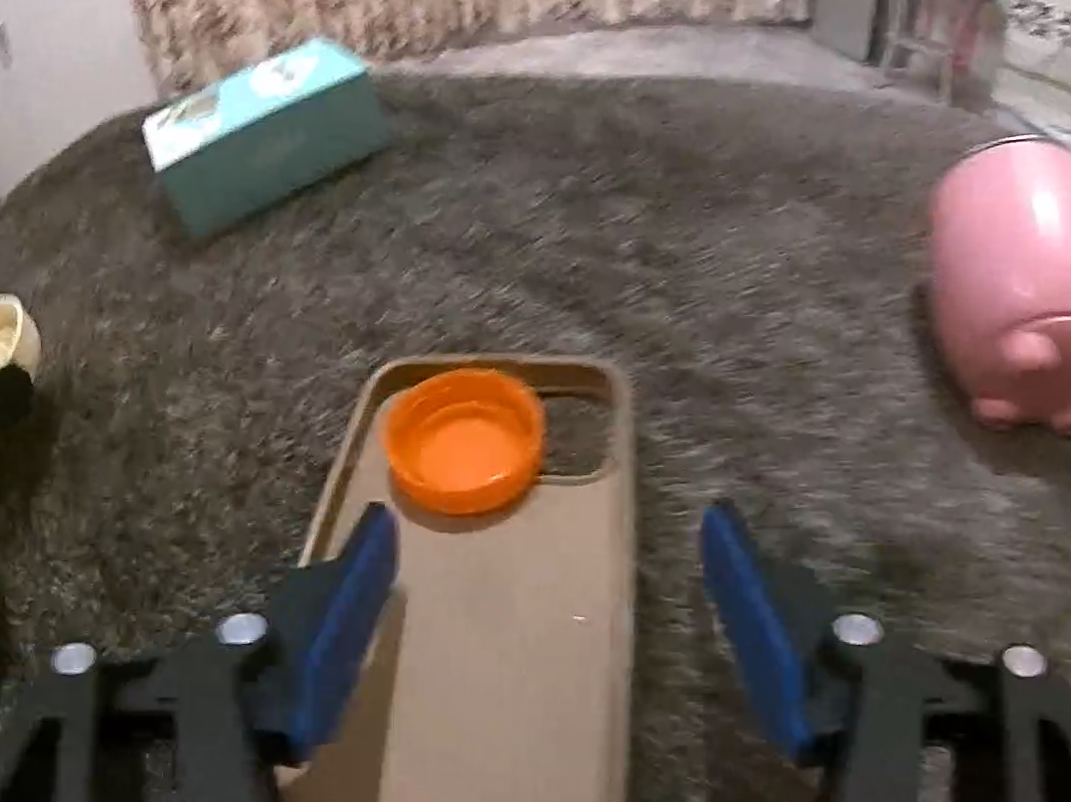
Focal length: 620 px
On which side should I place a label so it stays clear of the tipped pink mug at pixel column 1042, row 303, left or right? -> left
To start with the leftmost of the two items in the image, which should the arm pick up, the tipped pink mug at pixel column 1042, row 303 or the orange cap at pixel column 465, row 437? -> the orange cap
